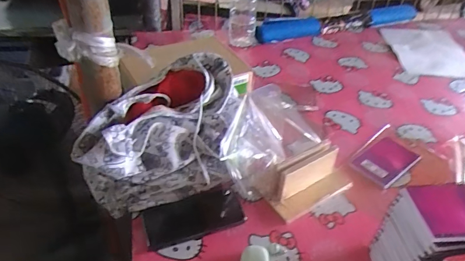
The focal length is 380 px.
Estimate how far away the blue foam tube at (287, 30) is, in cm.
117.0
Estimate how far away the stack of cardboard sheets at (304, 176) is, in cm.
67.6
